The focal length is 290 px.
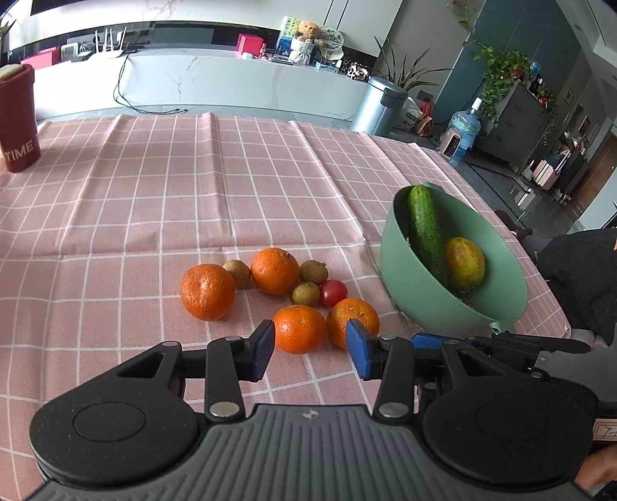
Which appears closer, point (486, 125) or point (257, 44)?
point (257, 44)

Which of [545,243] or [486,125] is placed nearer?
[545,243]

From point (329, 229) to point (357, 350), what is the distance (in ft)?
0.794

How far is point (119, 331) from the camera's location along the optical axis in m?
0.192

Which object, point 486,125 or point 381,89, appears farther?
point 486,125

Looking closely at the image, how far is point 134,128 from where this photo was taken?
1.264 ft

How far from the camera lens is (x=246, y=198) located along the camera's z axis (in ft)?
1.129

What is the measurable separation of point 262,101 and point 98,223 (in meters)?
1.574

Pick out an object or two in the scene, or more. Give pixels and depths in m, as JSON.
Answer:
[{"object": "red cherry tomato", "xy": [333, 293], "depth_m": 0.260}, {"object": "bowl", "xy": [450, 301], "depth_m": 0.217}, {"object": "grey bin", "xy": [379, 104], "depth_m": 1.445}]

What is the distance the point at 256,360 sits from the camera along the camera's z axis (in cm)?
10.2

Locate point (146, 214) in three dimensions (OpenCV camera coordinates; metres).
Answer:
(-0.180, -0.048, 0.279)

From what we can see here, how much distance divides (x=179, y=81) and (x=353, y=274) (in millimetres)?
1561

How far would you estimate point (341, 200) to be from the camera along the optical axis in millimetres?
395

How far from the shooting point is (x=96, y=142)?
33.5cm

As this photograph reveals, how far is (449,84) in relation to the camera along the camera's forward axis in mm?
2026

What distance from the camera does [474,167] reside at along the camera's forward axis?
222.0 cm

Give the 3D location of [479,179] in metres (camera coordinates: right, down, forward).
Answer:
(1.418, -0.658, 2.045)

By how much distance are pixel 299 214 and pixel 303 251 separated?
0.204 ft
